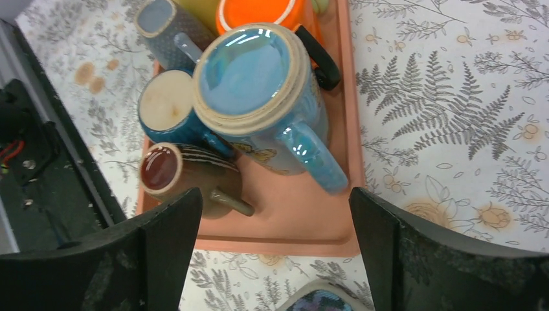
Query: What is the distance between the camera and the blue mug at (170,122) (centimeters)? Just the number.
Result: 25.5
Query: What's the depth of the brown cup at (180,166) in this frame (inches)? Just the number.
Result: 8.3
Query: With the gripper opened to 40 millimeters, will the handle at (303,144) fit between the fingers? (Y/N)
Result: Y
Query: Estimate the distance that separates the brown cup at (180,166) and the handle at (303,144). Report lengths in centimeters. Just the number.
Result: 9.8
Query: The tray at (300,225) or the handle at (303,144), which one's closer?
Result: handle
